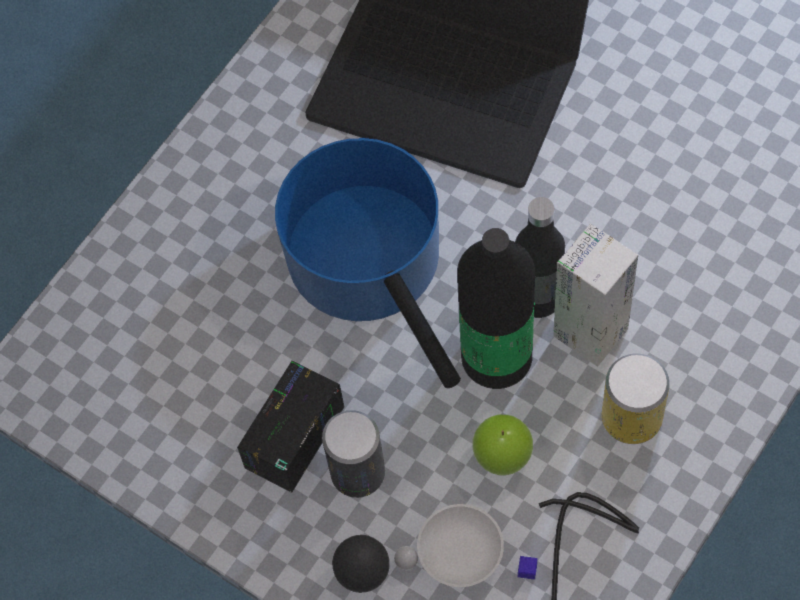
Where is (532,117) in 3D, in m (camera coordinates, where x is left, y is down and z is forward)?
(-0.172, -0.237, 2.480)

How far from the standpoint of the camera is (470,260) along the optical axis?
6.940ft

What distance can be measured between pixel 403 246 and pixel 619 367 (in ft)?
1.159

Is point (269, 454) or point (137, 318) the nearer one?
point (269, 454)

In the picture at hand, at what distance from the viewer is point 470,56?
2.526m

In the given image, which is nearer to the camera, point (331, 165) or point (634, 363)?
point (634, 363)

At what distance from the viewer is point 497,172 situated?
244.8cm

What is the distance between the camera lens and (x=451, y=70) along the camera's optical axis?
99.09 inches

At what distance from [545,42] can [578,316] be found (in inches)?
17.51

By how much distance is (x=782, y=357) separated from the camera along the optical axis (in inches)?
91.75

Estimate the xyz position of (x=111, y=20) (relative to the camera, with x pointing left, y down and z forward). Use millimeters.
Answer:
(502, -486, 3319)

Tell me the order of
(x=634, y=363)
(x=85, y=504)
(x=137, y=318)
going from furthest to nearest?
1. (x=85, y=504)
2. (x=137, y=318)
3. (x=634, y=363)

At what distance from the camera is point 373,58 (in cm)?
253.1

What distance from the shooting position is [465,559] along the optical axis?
2.236m

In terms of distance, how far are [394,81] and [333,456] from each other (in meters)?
0.580

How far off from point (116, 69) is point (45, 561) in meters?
0.879

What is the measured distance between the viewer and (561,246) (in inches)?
88.35
